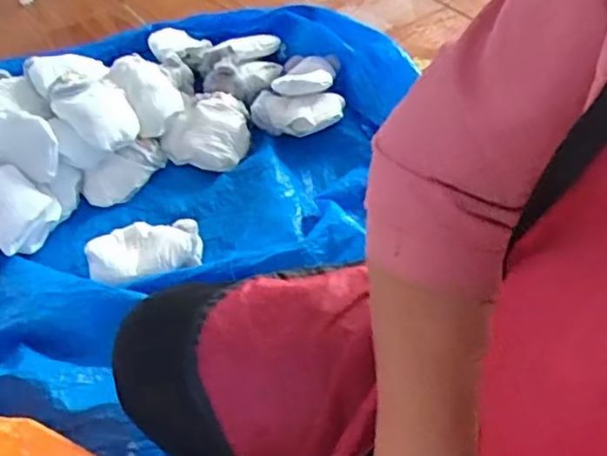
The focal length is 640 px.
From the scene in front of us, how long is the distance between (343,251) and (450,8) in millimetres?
877

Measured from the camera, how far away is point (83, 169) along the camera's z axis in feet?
3.69

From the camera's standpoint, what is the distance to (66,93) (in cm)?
108.8

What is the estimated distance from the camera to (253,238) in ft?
3.41

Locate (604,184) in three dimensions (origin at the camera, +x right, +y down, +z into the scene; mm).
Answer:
(113, -17, 242)

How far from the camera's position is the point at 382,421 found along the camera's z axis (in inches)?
14.56

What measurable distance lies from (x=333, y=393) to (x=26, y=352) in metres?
0.62

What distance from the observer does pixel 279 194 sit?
3.616 ft

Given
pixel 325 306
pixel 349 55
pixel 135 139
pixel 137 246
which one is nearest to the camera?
pixel 325 306

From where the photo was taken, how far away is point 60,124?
1.09 m

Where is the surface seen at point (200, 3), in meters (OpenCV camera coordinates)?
(-0.270, -0.586, 1.689)

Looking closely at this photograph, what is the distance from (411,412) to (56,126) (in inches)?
36.25

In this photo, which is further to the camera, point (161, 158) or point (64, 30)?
point (64, 30)

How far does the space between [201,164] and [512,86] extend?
0.95 m

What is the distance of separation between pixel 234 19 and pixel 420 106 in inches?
44.25

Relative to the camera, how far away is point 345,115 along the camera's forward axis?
1.23 metres

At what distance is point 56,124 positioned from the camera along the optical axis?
1.10m

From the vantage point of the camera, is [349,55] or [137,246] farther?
[349,55]

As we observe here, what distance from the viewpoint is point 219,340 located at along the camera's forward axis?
18.88 inches

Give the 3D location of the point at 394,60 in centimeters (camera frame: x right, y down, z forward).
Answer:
(17.1, -31.6, 121.6)

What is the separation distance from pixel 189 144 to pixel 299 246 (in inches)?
14.19

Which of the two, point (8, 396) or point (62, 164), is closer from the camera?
point (8, 396)

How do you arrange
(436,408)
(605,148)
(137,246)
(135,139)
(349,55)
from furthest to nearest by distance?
(349,55)
(135,139)
(137,246)
(436,408)
(605,148)
